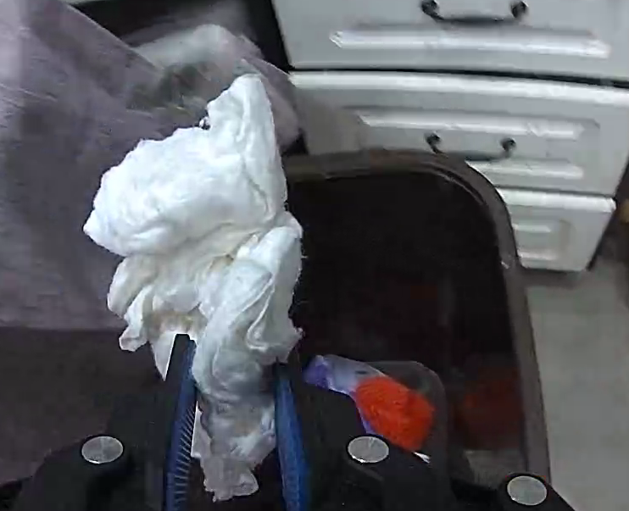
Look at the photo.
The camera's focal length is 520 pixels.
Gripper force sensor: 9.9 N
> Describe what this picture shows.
A gripper with blue-lined jaws holds a crumpled white wad beside a dark open container, with white drawers in the background.
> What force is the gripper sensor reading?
The gripper force sensor reads 9.9 N.
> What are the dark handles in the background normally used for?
Pulling drawers open
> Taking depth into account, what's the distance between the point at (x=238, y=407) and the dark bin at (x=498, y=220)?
~22.8 cm
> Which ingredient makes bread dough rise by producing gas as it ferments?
Yeast
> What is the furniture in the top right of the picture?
White drawers with dark handles
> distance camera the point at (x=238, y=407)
~11.1 cm
